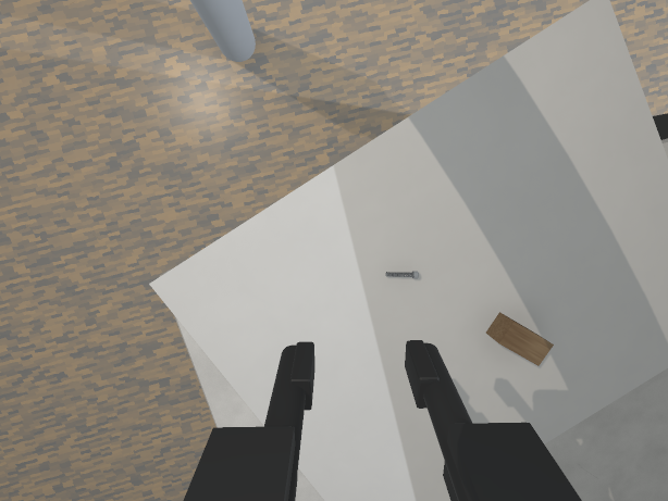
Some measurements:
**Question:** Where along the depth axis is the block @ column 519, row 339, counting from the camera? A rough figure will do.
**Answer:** Roughly 34 cm.

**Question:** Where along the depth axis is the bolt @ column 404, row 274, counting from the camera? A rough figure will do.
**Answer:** Roughly 34 cm.

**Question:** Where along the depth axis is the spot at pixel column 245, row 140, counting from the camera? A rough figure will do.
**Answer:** Roughly 89 cm.

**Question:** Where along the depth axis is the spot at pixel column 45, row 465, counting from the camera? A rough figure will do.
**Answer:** Roughly 102 cm.

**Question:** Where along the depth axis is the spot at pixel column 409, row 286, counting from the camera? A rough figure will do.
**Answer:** Roughly 35 cm.

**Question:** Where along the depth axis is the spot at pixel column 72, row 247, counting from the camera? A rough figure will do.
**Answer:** Roughly 91 cm.

